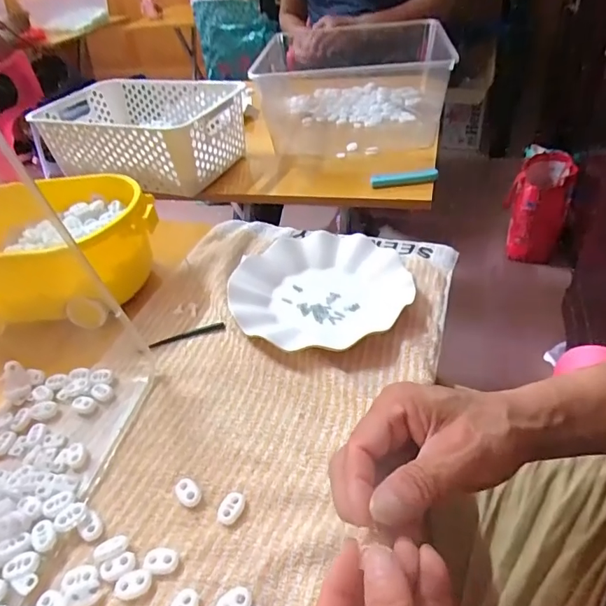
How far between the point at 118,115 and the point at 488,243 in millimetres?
1324

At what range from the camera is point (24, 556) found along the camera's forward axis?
12.35 inches

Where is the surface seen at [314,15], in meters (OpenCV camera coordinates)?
(0.038, -0.937, 1.544)

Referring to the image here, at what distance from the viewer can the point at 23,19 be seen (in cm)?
181.5

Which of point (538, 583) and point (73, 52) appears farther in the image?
point (73, 52)

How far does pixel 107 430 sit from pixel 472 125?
1.945 metres

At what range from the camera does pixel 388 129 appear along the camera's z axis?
0.888 meters

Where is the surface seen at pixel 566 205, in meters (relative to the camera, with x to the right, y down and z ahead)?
(0.670, -0.248, 1.207)

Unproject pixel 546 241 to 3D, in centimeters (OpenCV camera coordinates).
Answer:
(66.2, -16.6, 128.7)

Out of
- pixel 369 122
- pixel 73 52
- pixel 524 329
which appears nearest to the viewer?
pixel 369 122

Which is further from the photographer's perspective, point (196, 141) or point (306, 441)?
point (196, 141)

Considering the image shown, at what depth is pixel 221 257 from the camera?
0.557 metres

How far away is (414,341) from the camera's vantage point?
437mm

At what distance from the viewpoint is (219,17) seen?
150.3cm

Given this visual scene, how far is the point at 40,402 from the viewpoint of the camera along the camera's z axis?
0.419 meters

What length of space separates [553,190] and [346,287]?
0.925 metres

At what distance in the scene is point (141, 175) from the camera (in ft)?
2.386

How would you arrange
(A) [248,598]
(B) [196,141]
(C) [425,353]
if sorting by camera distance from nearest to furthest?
(A) [248,598], (C) [425,353], (B) [196,141]

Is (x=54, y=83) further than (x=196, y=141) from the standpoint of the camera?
Yes

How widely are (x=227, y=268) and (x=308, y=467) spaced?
269 millimetres

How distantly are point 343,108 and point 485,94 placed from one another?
1.272m

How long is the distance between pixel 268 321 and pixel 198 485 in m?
0.170

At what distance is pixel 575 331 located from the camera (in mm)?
1071
